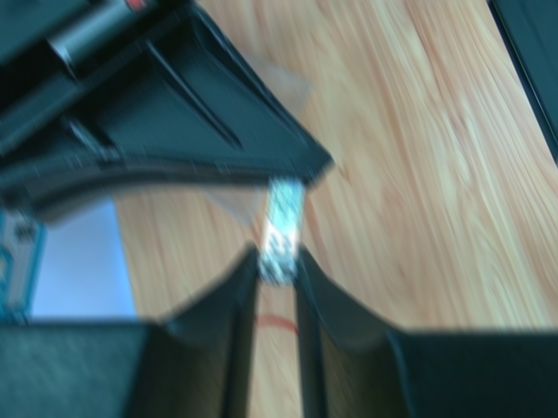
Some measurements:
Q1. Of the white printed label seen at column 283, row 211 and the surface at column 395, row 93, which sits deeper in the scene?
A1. surface at column 395, row 93

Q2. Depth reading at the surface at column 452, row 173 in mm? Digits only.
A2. 387

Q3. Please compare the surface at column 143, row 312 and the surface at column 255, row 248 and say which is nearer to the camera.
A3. surface at column 255, row 248

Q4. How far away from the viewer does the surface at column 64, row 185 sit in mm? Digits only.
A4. 132

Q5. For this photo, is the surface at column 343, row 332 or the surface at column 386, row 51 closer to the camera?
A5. surface at column 343, row 332

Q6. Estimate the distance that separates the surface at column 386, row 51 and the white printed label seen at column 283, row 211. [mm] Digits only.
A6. 361

